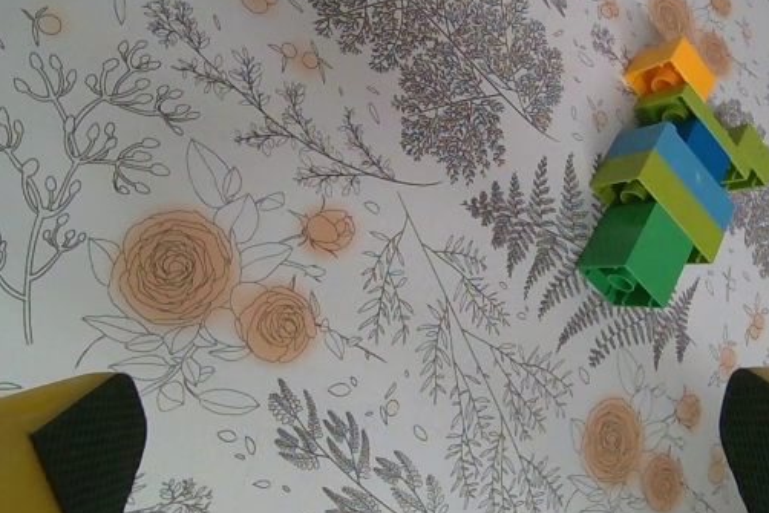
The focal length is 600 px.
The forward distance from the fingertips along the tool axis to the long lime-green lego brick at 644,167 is 7.2 inches.
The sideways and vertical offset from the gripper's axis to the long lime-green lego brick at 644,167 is 4.0 inches right and 1.7 inches down.
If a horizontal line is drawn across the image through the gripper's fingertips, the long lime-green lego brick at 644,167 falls above it.
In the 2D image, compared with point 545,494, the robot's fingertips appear higher.
